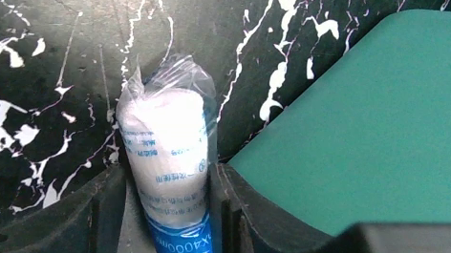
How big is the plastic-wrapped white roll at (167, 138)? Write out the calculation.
Actual size ≈ 5.1 cm
Edge pixels: (155, 91), (191, 224)
Size in the image = √((191 - 155)² + (224 - 91)²) = 138 px
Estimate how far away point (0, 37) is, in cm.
11.5
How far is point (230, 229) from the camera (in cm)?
8.7
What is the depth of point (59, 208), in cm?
9.5
